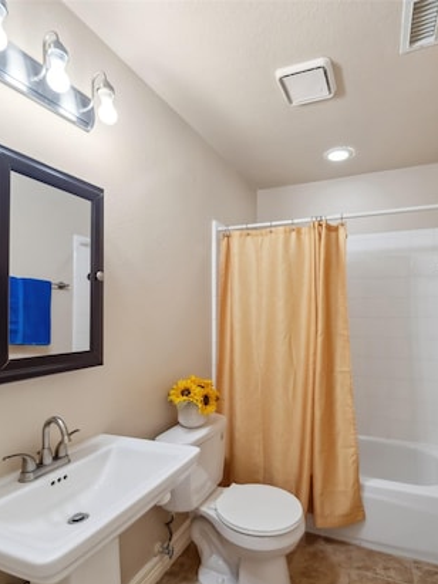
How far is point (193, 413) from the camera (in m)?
1.636
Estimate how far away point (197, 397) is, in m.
1.656
